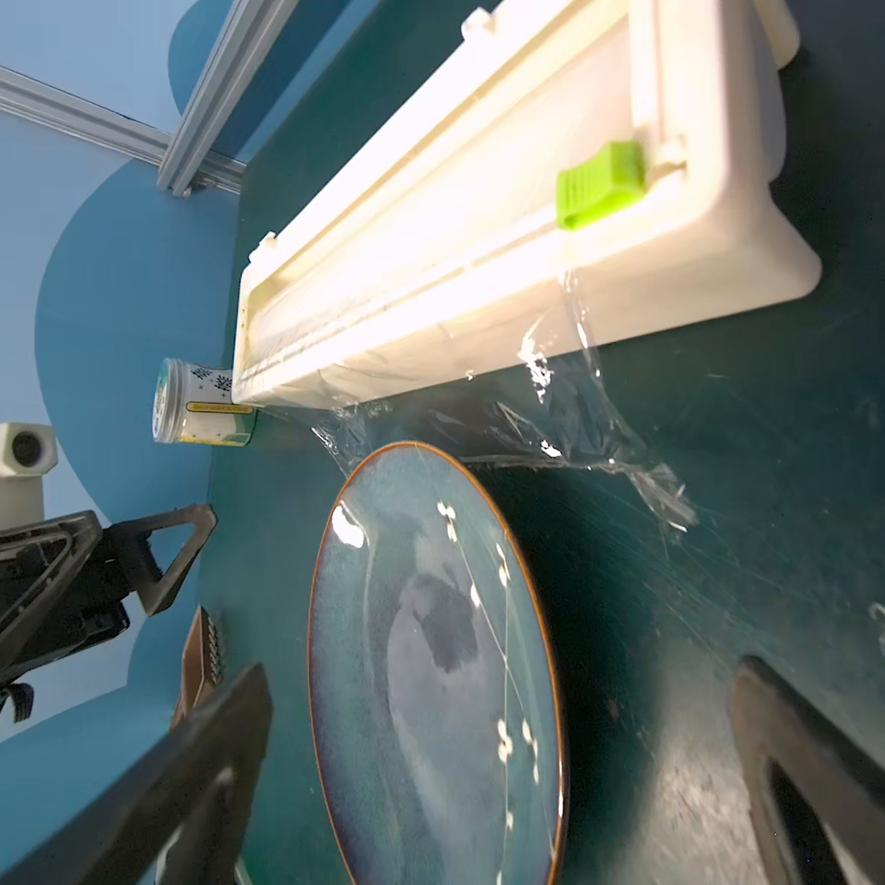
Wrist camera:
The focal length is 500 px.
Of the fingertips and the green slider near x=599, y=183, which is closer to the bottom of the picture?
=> the fingertips
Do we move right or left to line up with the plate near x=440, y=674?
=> left
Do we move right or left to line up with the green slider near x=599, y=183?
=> right
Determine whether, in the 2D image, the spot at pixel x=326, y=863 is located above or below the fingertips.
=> below
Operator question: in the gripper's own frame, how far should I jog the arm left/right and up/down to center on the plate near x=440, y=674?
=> left 2.4 centimeters / down 13.0 centimeters
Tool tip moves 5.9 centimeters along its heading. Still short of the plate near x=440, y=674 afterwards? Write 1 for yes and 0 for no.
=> 1
